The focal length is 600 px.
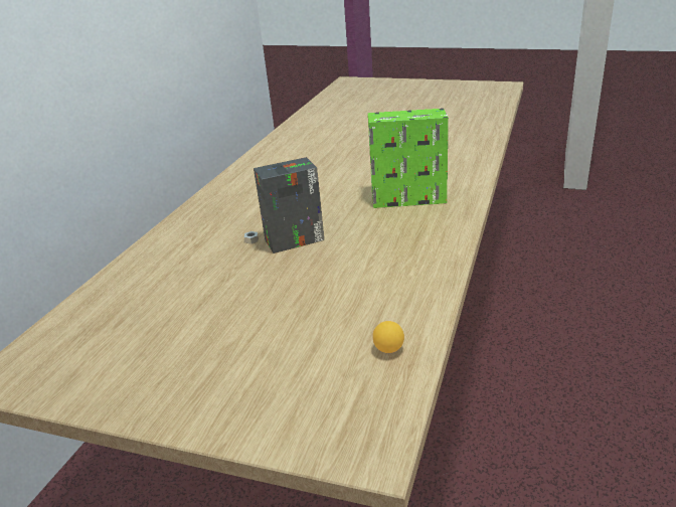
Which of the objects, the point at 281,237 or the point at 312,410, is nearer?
the point at 312,410

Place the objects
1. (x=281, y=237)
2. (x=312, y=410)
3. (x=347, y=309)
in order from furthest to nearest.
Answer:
(x=281, y=237) > (x=347, y=309) > (x=312, y=410)

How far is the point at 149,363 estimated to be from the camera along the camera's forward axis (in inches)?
36.09

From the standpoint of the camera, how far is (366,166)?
1.505 meters

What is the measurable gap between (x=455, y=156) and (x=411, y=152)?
1.056 feet

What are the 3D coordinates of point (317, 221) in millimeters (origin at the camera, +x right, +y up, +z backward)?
(-39, 62, -1171)

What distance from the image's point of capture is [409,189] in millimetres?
1279

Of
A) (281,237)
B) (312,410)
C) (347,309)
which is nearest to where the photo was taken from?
(312,410)

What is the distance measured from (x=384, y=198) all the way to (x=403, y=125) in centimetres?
16.7

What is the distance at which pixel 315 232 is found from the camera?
1.181m

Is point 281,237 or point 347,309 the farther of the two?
point 281,237

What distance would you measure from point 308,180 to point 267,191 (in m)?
0.080

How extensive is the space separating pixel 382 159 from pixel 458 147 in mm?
406

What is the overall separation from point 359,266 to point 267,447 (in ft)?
1.411

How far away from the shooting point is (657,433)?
1.476 meters

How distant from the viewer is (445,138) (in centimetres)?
122.1

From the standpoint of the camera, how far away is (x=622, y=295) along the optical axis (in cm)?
197.9

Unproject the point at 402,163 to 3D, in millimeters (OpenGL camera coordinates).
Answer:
(135, 188, -1249)

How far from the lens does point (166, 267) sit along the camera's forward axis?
3.793ft

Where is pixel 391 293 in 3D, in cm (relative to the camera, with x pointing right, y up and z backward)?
(9.2, -6.8, -102.2)

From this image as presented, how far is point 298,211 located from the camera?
1.146 m

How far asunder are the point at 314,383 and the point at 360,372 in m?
0.067
